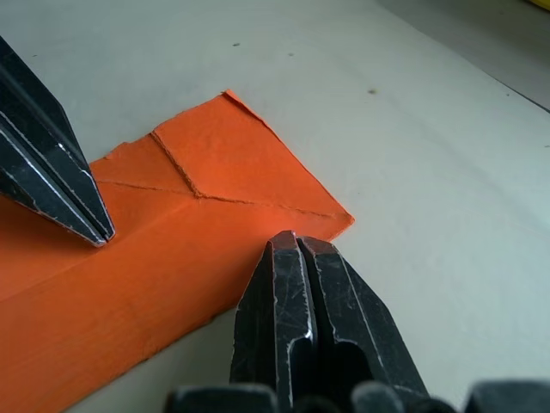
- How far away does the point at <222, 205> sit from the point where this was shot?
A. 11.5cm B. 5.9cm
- A
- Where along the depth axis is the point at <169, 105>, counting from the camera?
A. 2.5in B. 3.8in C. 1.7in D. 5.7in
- D
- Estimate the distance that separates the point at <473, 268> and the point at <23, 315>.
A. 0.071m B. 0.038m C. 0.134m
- C
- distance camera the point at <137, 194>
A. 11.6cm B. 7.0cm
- A
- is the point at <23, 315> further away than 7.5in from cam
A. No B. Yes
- A
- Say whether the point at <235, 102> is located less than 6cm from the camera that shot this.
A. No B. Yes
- A
